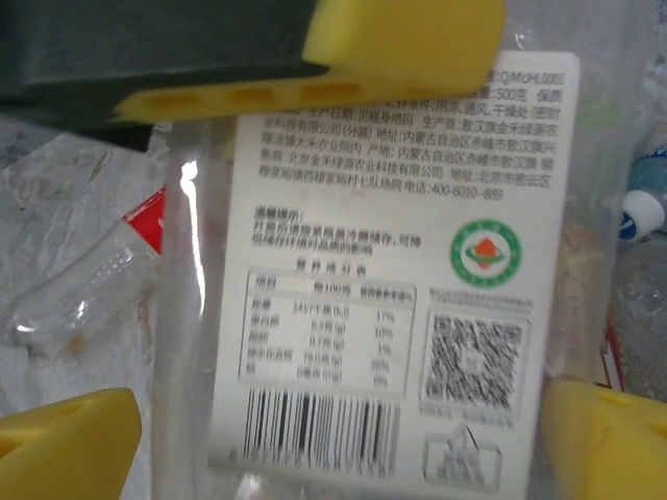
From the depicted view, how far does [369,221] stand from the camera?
73mm

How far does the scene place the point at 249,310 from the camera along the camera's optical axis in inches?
2.96

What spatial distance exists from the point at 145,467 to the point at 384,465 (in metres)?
0.26

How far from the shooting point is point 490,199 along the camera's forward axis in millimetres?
72

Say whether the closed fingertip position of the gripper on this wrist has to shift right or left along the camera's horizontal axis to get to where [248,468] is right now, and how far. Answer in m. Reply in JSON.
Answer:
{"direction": "left", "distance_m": 0.018}

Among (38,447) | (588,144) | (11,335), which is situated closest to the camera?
(38,447)

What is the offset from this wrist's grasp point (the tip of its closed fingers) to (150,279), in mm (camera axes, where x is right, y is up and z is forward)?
(-166, 9, 270)

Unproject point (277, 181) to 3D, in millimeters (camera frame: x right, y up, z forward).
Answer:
(-10, 13, 75)

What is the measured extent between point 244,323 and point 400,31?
0.05 meters

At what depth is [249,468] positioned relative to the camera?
79 millimetres

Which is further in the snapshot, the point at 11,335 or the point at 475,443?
the point at 11,335

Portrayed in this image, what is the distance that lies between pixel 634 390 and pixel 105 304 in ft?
1.32

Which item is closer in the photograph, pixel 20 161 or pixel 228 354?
pixel 228 354

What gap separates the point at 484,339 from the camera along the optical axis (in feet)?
0.24

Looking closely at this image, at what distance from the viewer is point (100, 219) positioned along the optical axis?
42.3 centimetres

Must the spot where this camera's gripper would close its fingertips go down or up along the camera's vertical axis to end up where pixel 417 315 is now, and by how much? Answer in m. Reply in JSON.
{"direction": "up", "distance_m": 0.024}

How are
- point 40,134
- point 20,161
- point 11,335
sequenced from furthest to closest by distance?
point 40,134 → point 20,161 → point 11,335

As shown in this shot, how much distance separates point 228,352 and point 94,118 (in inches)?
1.79

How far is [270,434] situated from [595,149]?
31.8 centimetres

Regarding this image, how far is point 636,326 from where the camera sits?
0.792 ft

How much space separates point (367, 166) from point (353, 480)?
0.06m

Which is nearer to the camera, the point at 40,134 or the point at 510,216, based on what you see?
the point at 510,216

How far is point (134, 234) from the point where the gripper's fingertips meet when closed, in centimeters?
27.8

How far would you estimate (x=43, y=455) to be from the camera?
2.57 inches

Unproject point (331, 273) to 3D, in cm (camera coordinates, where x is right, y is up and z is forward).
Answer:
(-0.1, -0.4, 7.4)

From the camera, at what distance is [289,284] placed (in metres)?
0.07

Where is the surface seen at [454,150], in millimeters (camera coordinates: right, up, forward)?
(21, 18, 72)
